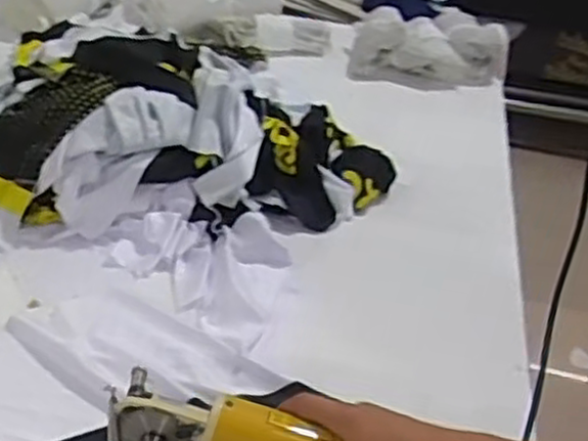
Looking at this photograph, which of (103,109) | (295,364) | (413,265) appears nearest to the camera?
(295,364)

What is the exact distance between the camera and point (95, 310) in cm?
93.7

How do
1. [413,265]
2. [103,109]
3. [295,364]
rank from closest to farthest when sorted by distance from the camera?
[295,364] < [103,109] < [413,265]

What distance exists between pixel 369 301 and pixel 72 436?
476 mm

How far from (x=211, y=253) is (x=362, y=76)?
0.78m

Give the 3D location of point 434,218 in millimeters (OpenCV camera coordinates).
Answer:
(227, -1, 1316)

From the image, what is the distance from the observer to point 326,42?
5.855 ft

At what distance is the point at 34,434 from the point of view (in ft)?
2.54

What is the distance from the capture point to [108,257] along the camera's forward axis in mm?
1040

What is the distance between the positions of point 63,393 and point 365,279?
1.579ft

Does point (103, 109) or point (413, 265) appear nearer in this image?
point (103, 109)

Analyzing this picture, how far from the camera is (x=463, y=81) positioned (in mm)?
1744

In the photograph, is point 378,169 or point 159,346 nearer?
point 159,346

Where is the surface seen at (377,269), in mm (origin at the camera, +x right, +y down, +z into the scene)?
(122, 75, 1175)

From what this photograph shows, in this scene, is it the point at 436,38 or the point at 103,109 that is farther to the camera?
the point at 436,38

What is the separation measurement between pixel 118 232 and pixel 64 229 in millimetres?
74

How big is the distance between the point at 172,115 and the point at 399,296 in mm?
429

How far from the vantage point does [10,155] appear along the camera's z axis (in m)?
1.05

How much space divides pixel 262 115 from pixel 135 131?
0.732ft

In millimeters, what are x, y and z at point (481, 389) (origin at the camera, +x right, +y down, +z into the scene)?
(233, 214, 994)

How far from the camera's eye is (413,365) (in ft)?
3.26

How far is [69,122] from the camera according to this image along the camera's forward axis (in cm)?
106.7

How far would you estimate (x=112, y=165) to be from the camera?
41.57 inches
